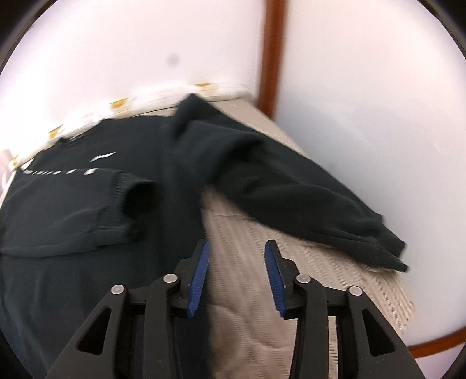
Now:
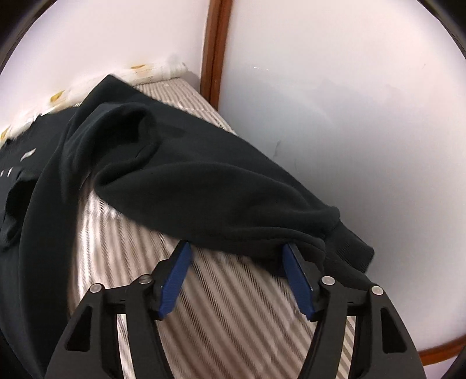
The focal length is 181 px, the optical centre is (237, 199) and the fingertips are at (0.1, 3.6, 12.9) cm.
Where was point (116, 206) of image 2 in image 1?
[251, 211]
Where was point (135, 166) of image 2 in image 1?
[256, 182]
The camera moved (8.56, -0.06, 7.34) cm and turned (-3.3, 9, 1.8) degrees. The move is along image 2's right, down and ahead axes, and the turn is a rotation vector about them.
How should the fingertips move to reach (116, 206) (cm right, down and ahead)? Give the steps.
Match in image 1: (251, 211)
Lens distortion: too large to triangulate
Depth by eye ≈ 13.6 cm
Right of the camera ≈ -10.8 cm
Down from the camera ≈ 0.7 cm
From the fingertips = (right, down, depth) - fingertips = (-10.8, 0.7, 13.6) - (0.1, 3.6, 12.9) = (-10.9, -2.9, 0.7) cm
Between the fingers? no
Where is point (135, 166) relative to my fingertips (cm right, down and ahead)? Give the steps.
Match in image 1: (256, 182)
Lens distortion: too large to triangulate
Depth by eye ≈ 14.6 cm
Right of the camera ≈ -9.3 cm
Down from the camera ≈ -3.0 cm
From the fingertips = (right, down, depth) - fingertips = (-9.3, -3.0, 14.6) - (0.1, 3.6, 12.9) = (-9.4, -6.6, 1.7) cm
Between the fingers? no
